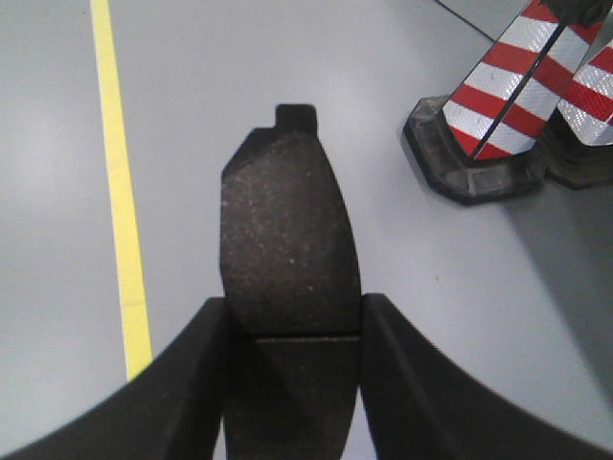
The depth of the point at (x=73, y=406) is 0.96 m.
The depth of the point at (x=299, y=93) is 1.50 m.
The depth of the point at (x=45, y=115) is 1.33 m.
The depth of the point at (x=165, y=281) is 1.12 m.
The depth of the point at (x=141, y=63) is 1.48 m.
The depth of the point at (x=530, y=257) is 1.28 m.
The estimated distance from the point at (x=45, y=115) to the point at (x=299, y=93) is 0.74 m.
Between the point at (x=73, y=406) and the point at (x=165, y=281), the distance is 0.31 m.
